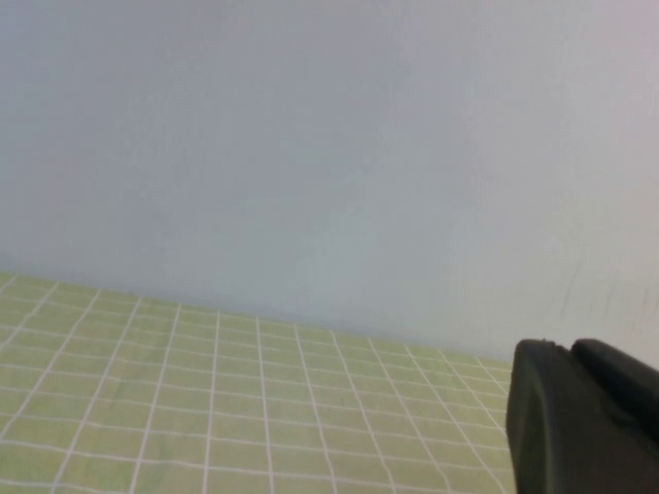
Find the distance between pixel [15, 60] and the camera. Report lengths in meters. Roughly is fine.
About 0.68 meters
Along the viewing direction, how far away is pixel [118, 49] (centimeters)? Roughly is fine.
About 69 centimeters
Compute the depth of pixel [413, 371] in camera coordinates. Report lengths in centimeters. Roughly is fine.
About 73 centimeters
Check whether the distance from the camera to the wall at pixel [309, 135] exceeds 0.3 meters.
Yes
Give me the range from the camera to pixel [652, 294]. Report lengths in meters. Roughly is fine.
About 0.83 meters
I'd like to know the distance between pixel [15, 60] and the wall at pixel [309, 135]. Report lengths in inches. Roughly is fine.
About 13 inches
